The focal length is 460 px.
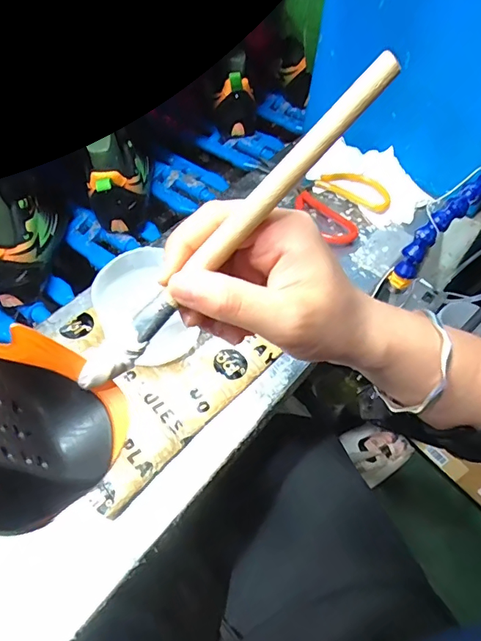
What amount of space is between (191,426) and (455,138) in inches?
19.57

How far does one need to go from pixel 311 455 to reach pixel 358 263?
23.6 centimetres

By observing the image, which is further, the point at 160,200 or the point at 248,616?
the point at 160,200

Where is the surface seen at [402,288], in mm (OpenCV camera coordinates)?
(190, -37, 543)

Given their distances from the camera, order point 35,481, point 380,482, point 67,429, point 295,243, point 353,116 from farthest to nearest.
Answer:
point 380,482
point 67,429
point 295,243
point 353,116
point 35,481

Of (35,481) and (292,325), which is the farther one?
(292,325)

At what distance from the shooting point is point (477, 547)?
3.546ft

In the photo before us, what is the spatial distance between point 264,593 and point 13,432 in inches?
14.48

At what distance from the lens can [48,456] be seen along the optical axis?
21.0cm

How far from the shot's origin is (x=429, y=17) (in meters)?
0.521

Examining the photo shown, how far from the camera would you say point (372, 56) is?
1.914 feet

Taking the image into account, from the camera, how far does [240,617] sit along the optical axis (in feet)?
1.484

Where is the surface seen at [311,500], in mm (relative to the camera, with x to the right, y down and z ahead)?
(77, 196, 505)

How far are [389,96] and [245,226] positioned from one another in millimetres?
525

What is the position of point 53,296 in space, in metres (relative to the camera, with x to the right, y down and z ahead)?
(-0.218, -0.028, 0.541)

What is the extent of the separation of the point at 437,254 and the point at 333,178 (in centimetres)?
21.5

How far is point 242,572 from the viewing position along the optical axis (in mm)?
498

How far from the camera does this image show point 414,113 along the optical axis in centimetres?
61.1

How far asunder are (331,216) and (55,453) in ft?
1.573

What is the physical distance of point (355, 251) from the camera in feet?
1.864

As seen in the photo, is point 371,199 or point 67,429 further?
point 371,199

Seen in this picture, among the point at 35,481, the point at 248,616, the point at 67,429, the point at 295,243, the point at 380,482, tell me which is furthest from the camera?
the point at 380,482

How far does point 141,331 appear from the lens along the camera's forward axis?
21.8 cm
